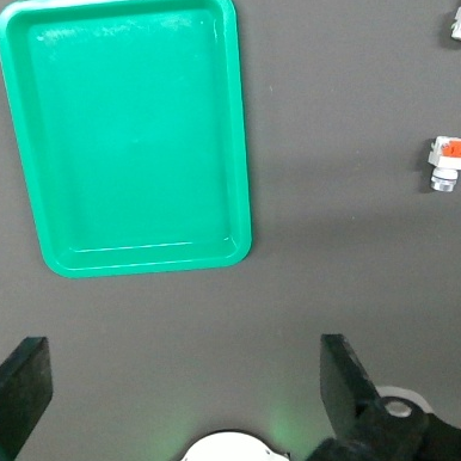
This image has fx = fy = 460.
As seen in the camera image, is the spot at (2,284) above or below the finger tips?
above

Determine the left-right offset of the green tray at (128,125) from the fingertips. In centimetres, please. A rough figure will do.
left by 10 cm

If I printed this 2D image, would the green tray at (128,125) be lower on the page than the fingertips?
no

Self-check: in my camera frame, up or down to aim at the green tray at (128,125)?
up

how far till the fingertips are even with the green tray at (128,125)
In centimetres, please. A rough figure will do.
~41 cm

